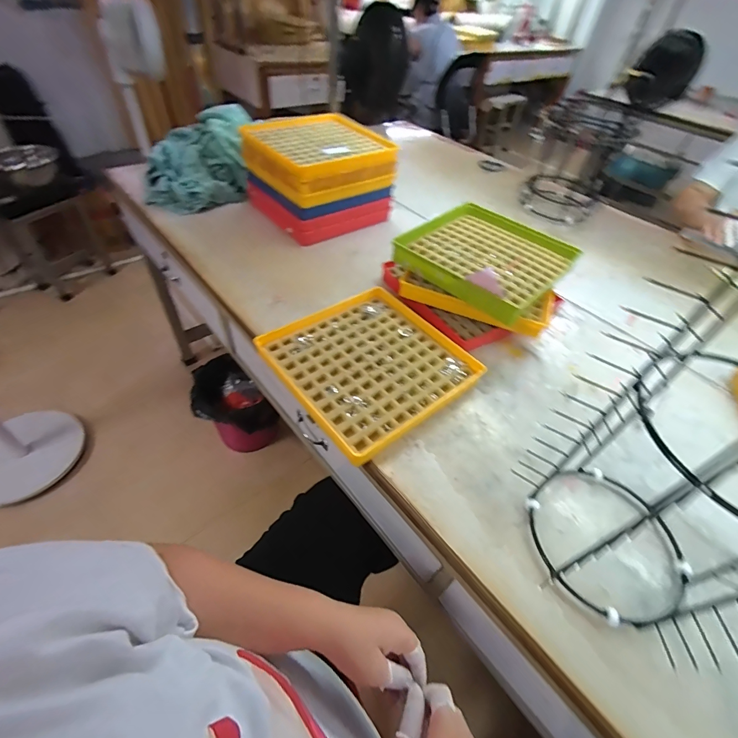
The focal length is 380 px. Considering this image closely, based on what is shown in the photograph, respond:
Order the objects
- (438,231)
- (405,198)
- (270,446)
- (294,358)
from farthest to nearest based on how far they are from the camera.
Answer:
(270,446)
(405,198)
(438,231)
(294,358)

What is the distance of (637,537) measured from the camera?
1.554 ft

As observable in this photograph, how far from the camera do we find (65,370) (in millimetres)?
1508

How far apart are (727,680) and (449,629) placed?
0.702 meters

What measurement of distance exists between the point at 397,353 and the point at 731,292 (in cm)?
72.4

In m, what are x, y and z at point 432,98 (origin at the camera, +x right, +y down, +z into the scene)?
(0.404, -1.709, 2.386)

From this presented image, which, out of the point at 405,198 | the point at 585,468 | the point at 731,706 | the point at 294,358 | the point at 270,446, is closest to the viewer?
the point at 731,706

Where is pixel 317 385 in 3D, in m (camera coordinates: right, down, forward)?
(-0.079, 0.025, 0.573)

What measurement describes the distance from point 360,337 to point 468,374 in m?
0.193

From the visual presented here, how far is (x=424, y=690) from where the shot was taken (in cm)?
37.8

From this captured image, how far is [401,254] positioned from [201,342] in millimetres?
1152

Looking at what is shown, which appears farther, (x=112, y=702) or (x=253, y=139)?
(x=253, y=139)

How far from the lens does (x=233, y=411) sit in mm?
1109

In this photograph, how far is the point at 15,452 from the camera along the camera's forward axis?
1.176 meters

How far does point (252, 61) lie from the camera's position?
6.652 ft

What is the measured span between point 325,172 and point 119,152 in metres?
1.945

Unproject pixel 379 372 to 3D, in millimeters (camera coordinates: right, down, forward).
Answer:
(17, 5, 604)

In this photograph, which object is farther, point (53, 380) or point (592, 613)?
point (53, 380)

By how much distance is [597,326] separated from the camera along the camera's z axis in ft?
2.467

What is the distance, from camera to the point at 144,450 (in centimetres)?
122.0

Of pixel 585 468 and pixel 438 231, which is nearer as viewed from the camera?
pixel 585 468

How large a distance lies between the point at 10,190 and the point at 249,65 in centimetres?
137.0

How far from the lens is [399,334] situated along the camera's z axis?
2.187ft
